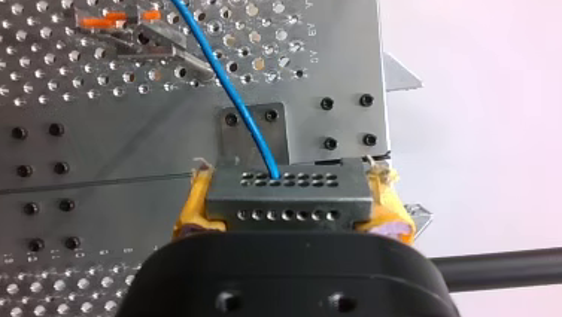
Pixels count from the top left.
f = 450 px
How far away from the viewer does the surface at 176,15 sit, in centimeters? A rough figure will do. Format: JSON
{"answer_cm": 37}
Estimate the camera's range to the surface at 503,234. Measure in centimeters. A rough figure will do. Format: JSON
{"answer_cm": 38}
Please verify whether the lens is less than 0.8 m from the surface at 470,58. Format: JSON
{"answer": true}
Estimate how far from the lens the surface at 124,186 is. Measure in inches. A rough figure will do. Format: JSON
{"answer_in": 15}
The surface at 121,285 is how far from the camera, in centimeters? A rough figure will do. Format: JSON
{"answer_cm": 39}
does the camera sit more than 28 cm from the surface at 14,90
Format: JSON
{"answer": true}
